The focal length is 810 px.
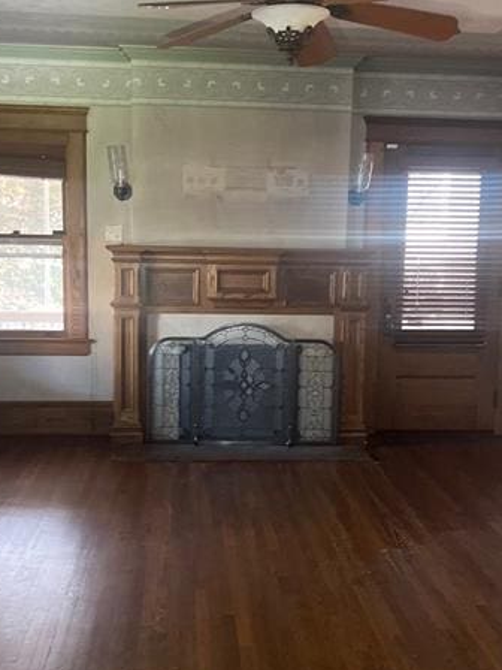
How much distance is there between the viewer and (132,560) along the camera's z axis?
380 centimetres

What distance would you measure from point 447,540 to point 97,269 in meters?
3.26

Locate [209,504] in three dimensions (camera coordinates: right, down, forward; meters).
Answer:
(-0.23, 0.97, 4.60)

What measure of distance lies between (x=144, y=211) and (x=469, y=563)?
3.34 m

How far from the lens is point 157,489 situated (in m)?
4.87

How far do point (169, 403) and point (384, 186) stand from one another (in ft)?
7.46

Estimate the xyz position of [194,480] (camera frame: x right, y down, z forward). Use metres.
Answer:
(-0.35, 0.91, 5.05)

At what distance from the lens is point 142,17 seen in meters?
4.98

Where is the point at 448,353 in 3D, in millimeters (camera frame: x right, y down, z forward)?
(1550, 148, 6309)

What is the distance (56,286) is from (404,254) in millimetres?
2626

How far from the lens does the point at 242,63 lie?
5745mm

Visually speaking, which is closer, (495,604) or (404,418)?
(495,604)

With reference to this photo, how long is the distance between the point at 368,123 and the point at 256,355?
1931 millimetres

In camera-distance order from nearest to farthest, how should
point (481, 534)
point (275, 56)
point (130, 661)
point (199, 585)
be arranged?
point (130, 661) < point (199, 585) < point (481, 534) < point (275, 56)

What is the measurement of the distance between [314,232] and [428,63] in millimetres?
1474

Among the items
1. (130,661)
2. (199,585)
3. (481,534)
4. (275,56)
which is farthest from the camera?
(275,56)

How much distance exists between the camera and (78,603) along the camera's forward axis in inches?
131

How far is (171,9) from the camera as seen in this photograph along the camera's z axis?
4.75 m

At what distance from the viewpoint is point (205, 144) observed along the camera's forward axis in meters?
5.83

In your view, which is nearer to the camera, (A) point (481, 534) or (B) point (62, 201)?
(A) point (481, 534)

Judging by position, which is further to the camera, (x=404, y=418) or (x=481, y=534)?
(x=404, y=418)

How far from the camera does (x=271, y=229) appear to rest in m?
5.89

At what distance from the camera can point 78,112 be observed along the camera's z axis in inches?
232
